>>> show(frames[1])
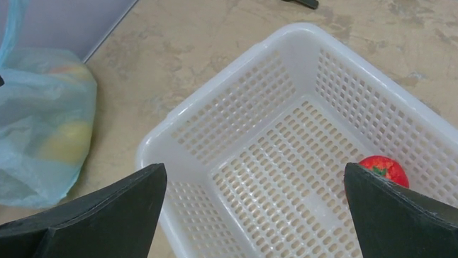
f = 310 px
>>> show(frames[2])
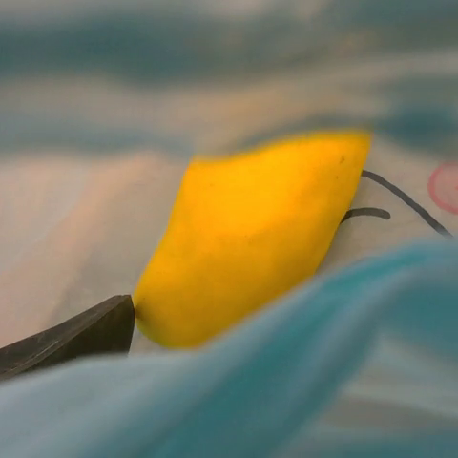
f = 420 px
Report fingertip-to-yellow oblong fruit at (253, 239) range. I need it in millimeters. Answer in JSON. {"result_mm": 25}
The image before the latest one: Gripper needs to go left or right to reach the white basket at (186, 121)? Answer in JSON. {"result": "left"}
